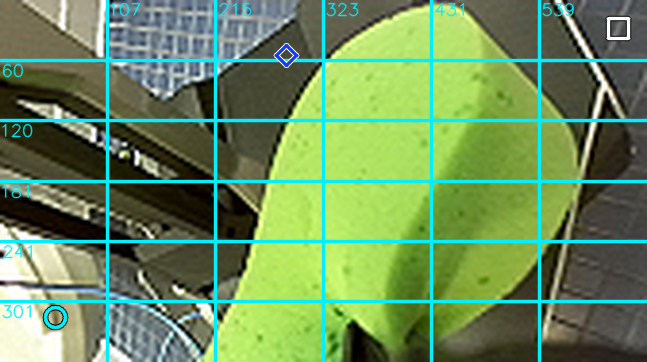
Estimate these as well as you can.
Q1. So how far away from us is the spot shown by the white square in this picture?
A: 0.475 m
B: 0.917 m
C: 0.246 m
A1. A

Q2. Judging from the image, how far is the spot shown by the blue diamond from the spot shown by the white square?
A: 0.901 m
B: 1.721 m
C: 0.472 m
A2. C

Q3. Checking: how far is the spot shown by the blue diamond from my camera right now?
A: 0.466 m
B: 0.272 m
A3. A

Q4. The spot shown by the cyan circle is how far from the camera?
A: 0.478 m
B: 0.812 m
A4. A

